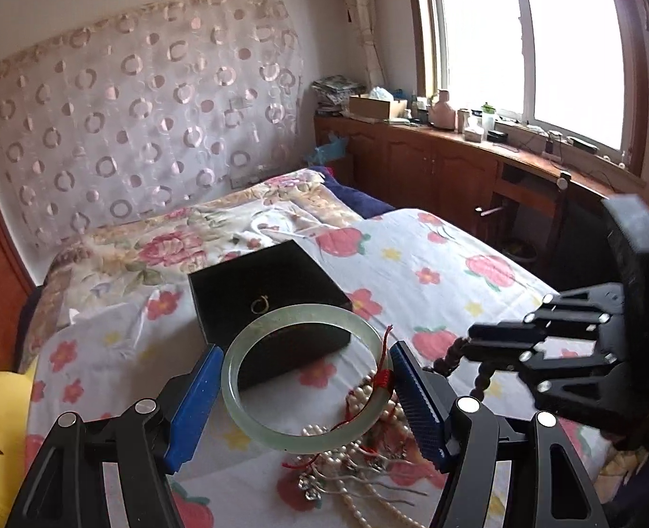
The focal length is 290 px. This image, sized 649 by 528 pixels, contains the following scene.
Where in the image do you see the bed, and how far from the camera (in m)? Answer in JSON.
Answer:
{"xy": [450, 253], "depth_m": 0.406}

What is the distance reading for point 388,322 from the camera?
305mm

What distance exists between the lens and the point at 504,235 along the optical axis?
1.33m

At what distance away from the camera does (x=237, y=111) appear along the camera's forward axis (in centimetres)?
180.1

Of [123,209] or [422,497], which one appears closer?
[422,497]

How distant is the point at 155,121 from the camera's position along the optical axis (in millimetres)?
1520

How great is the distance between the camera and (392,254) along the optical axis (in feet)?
1.34

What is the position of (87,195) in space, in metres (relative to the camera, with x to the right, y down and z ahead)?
(-1.579, -0.478, 1.446)

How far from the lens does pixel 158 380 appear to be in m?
0.24

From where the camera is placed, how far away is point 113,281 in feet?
2.70

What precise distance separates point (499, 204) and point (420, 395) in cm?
140.9

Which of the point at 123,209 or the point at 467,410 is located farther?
the point at 123,209

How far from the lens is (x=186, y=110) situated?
160.4 cm

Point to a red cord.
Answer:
(383, 372)

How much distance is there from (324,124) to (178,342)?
2128mm

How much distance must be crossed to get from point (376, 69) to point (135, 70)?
168.1 centimetres

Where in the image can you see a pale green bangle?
(303, 376)

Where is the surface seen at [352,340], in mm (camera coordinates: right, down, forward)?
(29, 76, 286)

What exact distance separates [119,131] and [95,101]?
0.959ft

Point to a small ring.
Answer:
(260,304)
